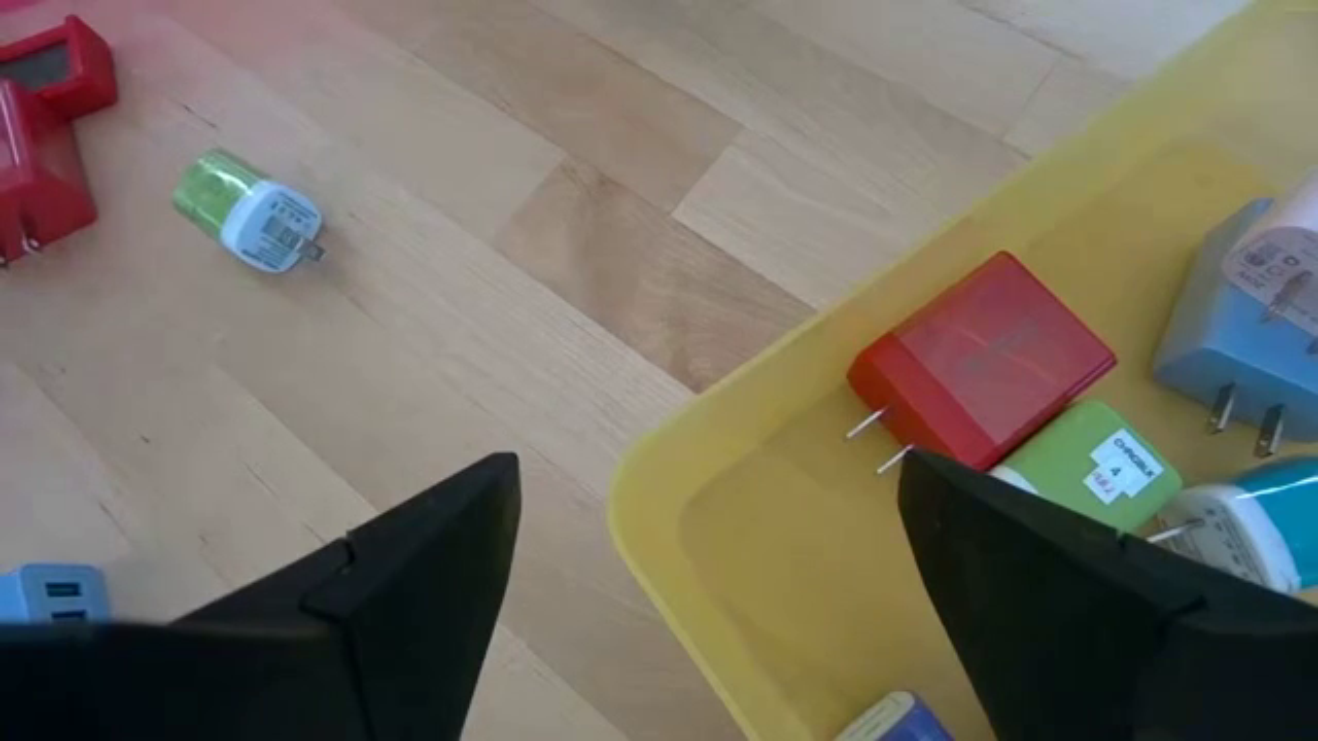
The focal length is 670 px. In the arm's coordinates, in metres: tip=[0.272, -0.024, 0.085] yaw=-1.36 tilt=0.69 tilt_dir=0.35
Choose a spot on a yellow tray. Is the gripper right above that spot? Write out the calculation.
Yellow tray: at (752, 511)
Spot straight below the gripper: (731, 538)
Offset right in the picture ≈ 0.007 m
Offset up in the picture ≈ 0.008 m
Picture right, in the arm's axes = (cos(yaw), sin(yaw)) = (cos(-1.36), sin(-1.36)) = (0.209, -0.978)
Picture up, in the arm's axes = (-sin(yaw), cos(yaw)) = (0.978, 0.209)
Move = offset right * picture right + offset up * picture up = 0.007 * (0.209, -0.978) + 0.008 * (0.978, 0.209) = (0.009, -0.005) m
New position = tip + move = (0.272, -0.024) + (0.009, -0.005) = (0.281, -0.029) m
Distance to move = sqrt(0.009^2 + (-0.005)^2) = 0.010 m
Lined up (within 0.02 m)? 0.010 < 0.02, so yes
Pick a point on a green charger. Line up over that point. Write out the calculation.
Green charger: at (1086, 464)
Spot straight below the gripper: (731, 538)
Offset right in the picture ≈ 0.091 m
Offset up in the picture ≈ 0.014 m
Picture right, in the arm's axes = (cos(yaw), sin(yaw)) = (cos(-1.36), sin(-1.36)) = (0.209, -0.978)
Picture up, in the arm's axes = (-sin(yaw), cos(yaw)) = (0.978, 0.209)
Move = offset right * picture right + offset up * picture up = 0.091 * (0.209, -0.978) + 0.014 * (0.978, 0.209) = (0.033, -0.086) m
New position = tip + move = (0.272, -0.024) + (0.033, -0.086) = (0.305, -0.110) m
Distance to move = sqrt(0.033^2 + (-0.086)^2) = 0.092 m
Lined up already (within 0.02 m)? 0.092 >= 0.02, so no
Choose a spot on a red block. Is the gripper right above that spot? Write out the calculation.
Red block: at (985, 361)
Spot straight below the gripper: (731, 538)
Offset right in the picture ≈ 0.072 m
Offset up in the picture ≈ 0.044 m
Picture right, in the arm's axes = (cos(yaw), sin(yaw)) = (cos(-1.36), sin(-1.36)) = (0.209, -0.978)
Picture up, in the arm's axes = (-sin(yaw), cos(yaw)) = (0.978, 0.209)
Move = offset right * picture right + offset up * picture up = 0.072 * (0.209, -0.978) + 0.044 * (0.978, 0.209) = (0.058, -0.061) m
New position = tip + move = (0.272, -0.024) + (0.058, -0.061) = (0.330, -0.085) m
Distance to move = sqrt(0.058^2 + (-0.061)^2) = 0.084 m
Lined up (within 0.02 m)? 0.084 >= 0.02, so no
